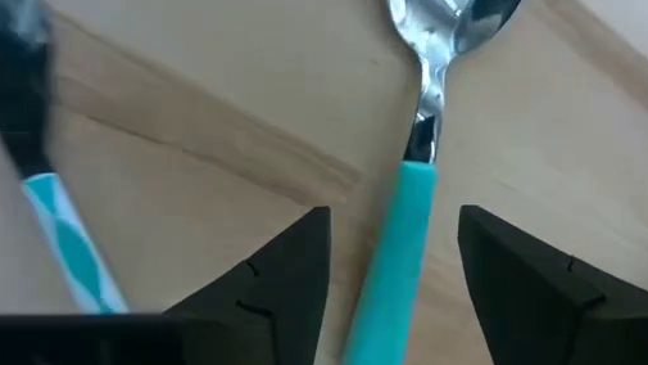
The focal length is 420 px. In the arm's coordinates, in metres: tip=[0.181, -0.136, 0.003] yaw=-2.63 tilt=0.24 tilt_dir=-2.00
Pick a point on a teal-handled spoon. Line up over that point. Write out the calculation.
Teal-handled spoon: pixel (408, 217)
Spot straight below the gripper: (398, 219)
Error right in the picture: about 0.003 m
Error up in the picture: about 0.001 m
Picture right, in the arm's axes = (cos(yaw), sin(yaw)) = (cos(-2.63), sin(-2.63)) = (-0.872, -0.490)
Picture up, in the arm's axes = (-sin(yaw), cos(yaw)) = (0.490, -0.872)
Move = error right * picture right + error up * picture up = 0.003 * (-0.872, -0.490) + 0.001 * (0.490, -0.872) = (-0.002, -0.002) m
New position = tip + move = (0.181, -0.136) + (-0.002, -0.002) = (0.179, -0.138) m
Length of the move = sqrt((-0.002)^2 + (-0.002)^2) = 0.003 m
Lined up before the move (within 0.02 m)? 0.003 < 0.02, so yes
